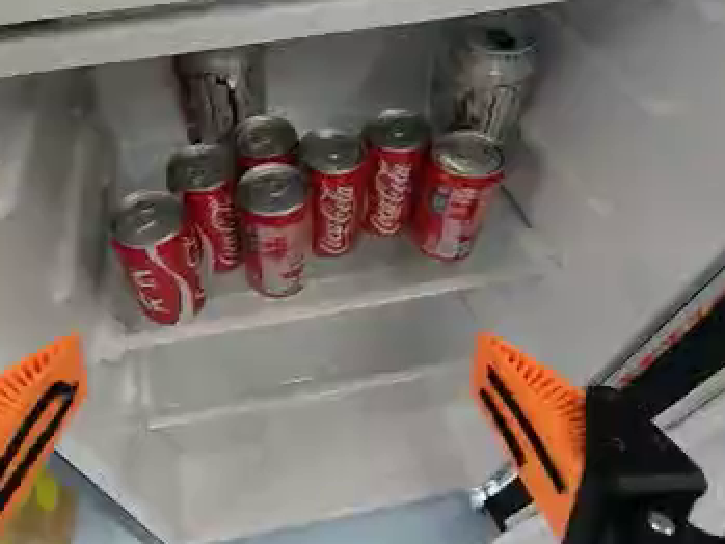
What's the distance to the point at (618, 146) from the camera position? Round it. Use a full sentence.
The z-distance from the camera to the point at (618, 146) is 37 centimeters.
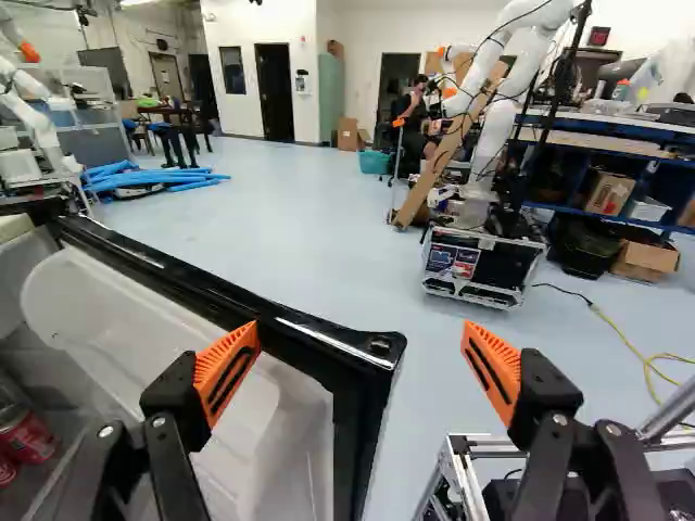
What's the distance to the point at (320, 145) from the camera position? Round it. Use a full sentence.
The z-distance from the camera to the point at (320, 145) is 613 centimeters.
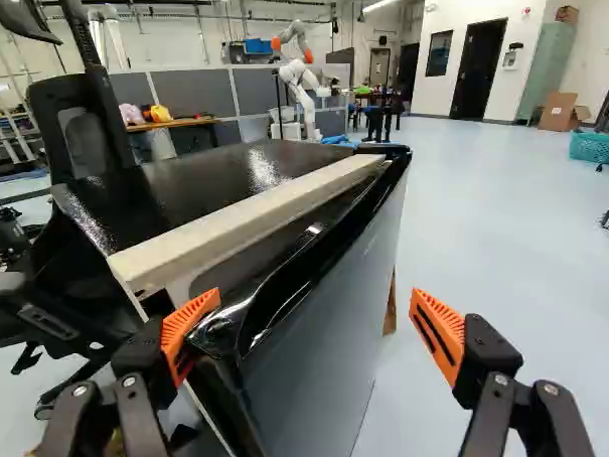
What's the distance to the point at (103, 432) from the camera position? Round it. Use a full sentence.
The z-distance from the camera to the point at (103, 432) is 10 centimeters.
